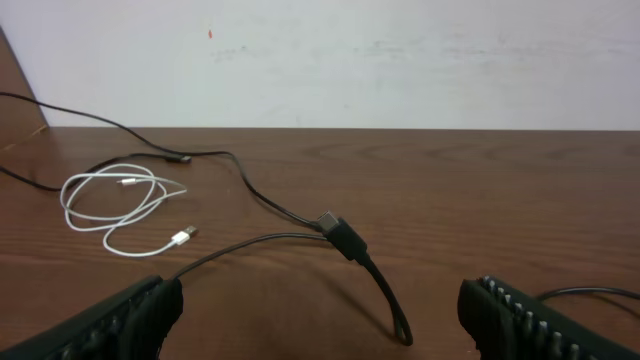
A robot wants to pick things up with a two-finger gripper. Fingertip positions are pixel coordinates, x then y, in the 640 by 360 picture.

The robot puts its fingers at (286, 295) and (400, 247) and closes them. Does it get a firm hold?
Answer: Yes

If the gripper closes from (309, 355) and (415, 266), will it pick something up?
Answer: No

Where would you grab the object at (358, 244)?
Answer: [[324, 288], [377, 245]]

